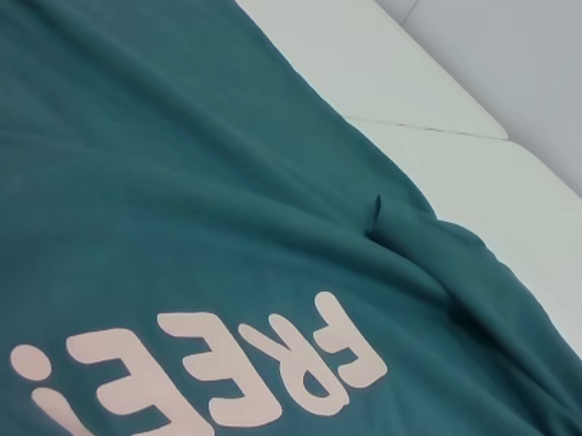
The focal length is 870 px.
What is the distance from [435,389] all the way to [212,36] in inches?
11.40

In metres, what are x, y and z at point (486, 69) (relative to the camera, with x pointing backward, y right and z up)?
(-0.878, 0.200, 0.152)

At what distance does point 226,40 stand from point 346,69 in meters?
0.15

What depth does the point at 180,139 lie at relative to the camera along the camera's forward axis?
43.7 cm

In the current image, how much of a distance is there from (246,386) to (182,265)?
0.204ft

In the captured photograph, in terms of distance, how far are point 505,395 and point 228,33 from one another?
30.6 centimetres

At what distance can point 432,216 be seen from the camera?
1.649 ft

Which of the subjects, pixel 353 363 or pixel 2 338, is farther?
pixel 353 363

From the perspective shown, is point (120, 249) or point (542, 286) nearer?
point (120, 249)

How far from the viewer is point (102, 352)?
294 mm

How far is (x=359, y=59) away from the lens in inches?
29.37

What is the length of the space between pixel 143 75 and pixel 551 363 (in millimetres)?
256

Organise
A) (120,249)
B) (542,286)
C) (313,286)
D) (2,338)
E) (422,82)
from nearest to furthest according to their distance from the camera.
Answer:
1. (2,338)
2. (120,249)
3. (313,286)
4. (542,286)
5. (422,82)

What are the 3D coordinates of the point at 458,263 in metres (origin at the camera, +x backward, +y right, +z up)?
(-0.465, 0.090, -0.025)

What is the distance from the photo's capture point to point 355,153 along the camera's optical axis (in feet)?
1.82

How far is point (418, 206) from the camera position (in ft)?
1.78

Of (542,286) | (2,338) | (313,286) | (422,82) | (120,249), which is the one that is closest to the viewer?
(2,338)

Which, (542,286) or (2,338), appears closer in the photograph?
(2,338)

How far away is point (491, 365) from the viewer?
0.44m

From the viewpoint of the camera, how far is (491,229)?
0.61m

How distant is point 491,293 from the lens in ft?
1.51

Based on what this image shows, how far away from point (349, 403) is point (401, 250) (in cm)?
12.7

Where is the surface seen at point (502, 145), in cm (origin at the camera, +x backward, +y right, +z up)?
(-80.1, 19.7, 6.8)
